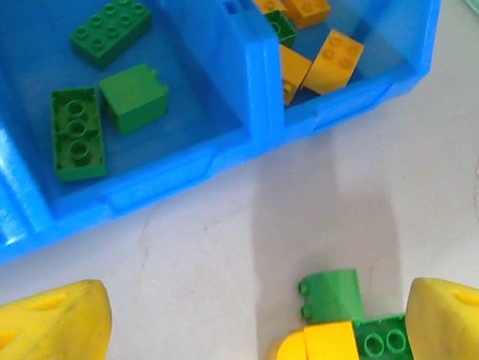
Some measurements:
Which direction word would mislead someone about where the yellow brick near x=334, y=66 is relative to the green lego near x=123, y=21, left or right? left
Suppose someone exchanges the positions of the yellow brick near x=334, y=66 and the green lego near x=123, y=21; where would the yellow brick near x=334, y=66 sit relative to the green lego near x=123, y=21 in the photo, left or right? left
